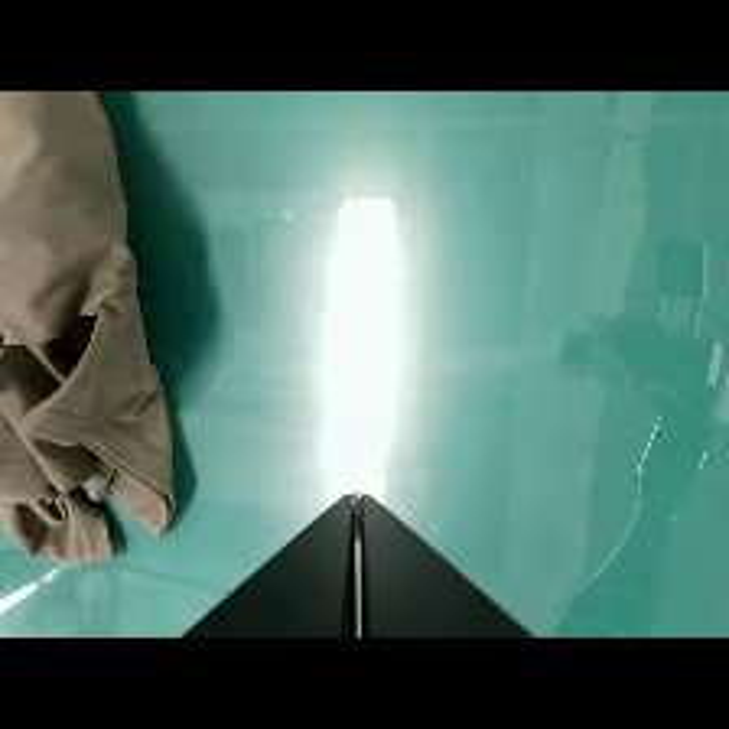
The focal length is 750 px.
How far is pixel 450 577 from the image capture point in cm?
12.4

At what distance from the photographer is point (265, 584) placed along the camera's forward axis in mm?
120

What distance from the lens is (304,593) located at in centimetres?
11.7

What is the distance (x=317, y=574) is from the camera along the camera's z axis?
0.12 m

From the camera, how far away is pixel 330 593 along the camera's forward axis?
118 millimetres

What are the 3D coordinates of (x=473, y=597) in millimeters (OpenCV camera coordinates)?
(25, 30, 118)

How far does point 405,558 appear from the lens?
0.434ft

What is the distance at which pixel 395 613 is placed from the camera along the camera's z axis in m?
0.12

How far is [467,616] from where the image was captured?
0.11 m

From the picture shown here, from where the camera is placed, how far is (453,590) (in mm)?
119

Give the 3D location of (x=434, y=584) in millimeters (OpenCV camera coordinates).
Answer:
(19, 29, 121)
